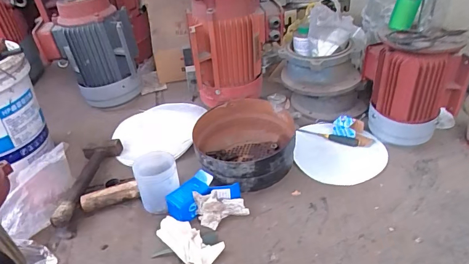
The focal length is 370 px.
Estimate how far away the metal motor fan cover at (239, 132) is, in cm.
94.9
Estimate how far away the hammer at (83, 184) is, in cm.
94.7
